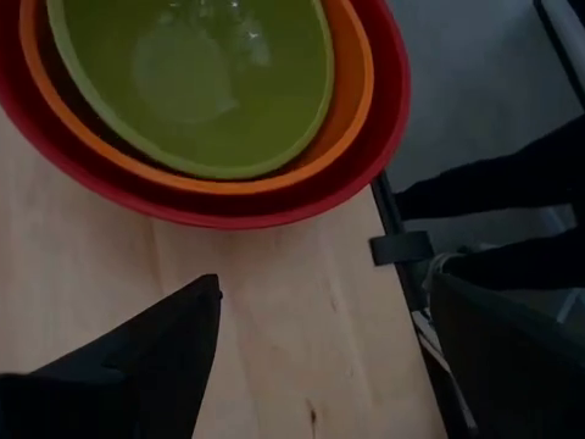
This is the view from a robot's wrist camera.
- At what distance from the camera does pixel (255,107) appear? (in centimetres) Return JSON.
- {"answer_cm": 30.9}
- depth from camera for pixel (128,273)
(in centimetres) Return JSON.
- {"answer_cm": 28.8}
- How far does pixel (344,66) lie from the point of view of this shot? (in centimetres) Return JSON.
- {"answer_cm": 29.7}
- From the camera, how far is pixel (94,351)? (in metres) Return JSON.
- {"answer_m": 0.063}
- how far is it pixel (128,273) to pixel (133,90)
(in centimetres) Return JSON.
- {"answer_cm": 13.1}
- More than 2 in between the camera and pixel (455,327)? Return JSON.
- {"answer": true}
